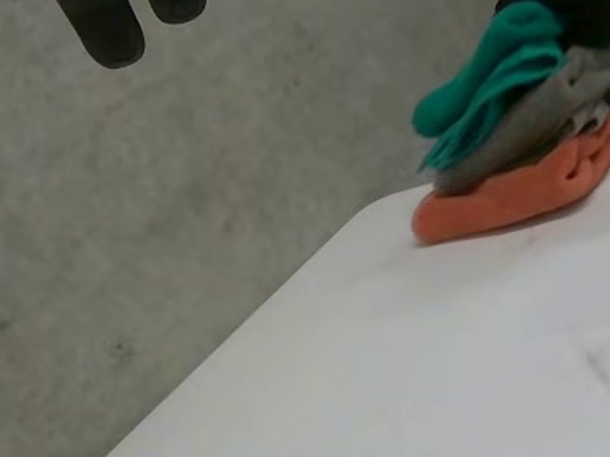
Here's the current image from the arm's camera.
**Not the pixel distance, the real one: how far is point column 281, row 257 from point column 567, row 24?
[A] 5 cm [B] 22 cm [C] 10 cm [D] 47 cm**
[D] 47 cm

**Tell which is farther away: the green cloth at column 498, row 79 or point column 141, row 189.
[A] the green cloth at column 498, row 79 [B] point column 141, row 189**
[B] point column 141, row 189

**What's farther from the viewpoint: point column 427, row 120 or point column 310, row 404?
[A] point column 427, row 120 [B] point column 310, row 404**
[A] point column 427, row 120

